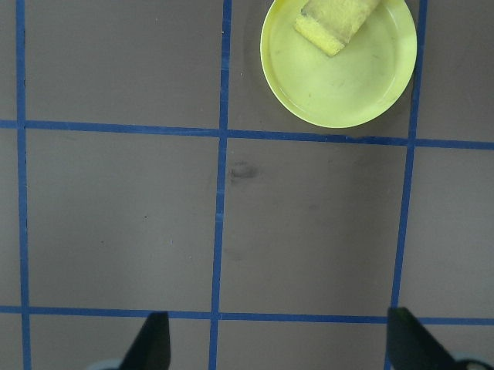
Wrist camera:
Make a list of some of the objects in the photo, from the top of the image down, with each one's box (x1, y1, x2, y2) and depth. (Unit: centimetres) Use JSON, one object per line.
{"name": "yellow plate", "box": [260, 0, 417, 128], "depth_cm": 43.5}
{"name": "yellow sponge", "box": [295, 0, 381, 56], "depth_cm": 37.0}

